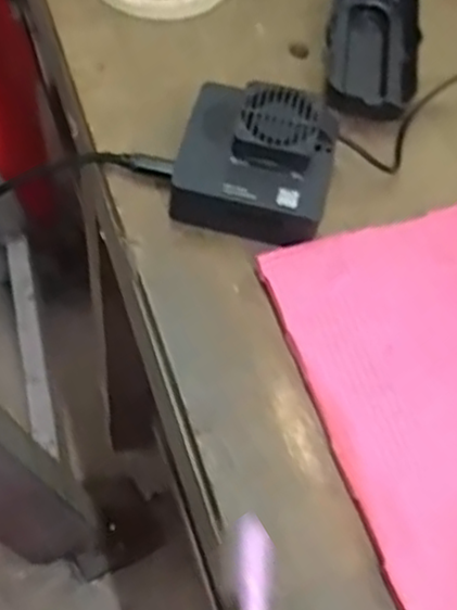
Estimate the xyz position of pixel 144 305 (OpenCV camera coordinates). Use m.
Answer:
(-0.042, 0.000, 0.391)

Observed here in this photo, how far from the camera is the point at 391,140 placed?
1.450ft

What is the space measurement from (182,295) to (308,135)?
0.102 m

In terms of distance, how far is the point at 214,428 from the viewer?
36.2 centimetres

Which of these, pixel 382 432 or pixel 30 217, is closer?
pixel 382 432

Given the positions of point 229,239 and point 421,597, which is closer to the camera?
point 421,597

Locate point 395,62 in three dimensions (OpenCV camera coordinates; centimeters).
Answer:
(10.1, -14.6, 46.2)

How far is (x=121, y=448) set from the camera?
1.051m

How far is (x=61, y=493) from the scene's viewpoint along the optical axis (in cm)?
84.2

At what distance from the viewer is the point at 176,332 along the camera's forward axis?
1.252 ft

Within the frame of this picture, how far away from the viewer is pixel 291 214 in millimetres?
382

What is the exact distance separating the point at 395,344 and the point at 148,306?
4.86 inches

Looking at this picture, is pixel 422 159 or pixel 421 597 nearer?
pixel 421 597

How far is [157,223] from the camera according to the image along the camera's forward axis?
403 millimetres

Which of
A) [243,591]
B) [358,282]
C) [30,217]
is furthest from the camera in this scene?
[30,217]

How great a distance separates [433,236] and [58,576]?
74.8cm

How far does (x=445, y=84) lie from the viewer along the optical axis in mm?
446

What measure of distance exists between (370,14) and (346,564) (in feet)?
1.086

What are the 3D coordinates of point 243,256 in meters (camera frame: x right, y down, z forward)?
(0.008, -0.026, 0.406)

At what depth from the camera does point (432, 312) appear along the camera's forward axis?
15.31 inches

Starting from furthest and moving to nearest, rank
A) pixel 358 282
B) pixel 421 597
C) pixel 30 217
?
pixel 30 217 → pixel 358 282 → pixel 421 597

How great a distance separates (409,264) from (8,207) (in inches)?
27.63
